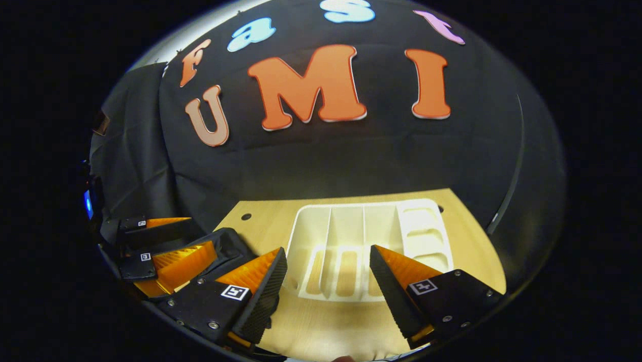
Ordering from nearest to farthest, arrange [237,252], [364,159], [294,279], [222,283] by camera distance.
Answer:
[222,283] → [294,279] → [237,252] → [364,159]

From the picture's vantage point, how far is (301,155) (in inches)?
24.01

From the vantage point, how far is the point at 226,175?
743 mm

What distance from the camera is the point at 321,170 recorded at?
639mm

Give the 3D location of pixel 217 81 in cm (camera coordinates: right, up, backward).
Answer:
(-43.3, 47.6, -45.5)

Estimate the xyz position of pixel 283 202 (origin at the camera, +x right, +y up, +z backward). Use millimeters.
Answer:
(-186, -122, -784)

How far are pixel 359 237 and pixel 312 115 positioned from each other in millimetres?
452

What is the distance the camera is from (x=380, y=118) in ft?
1.518

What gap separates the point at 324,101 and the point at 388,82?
0.711 feet

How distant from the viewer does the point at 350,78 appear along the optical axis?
39.9cm

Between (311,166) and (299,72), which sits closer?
(299,72)

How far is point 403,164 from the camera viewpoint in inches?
21.62

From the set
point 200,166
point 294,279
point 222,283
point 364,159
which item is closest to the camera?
point 222,283

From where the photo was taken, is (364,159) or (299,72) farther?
(364,159)

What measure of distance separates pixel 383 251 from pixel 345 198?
581 mm

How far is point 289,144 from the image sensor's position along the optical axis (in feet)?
1.936

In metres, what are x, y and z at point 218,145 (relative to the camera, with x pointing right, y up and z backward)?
(-0.480, 0.190, -0.642)

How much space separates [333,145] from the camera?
0.561 m

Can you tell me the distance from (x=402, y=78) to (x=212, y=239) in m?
0.910

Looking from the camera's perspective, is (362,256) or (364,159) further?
(364,159)

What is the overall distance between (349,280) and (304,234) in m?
0.191

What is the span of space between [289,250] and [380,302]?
0.873ft

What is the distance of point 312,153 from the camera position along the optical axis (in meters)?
0.598
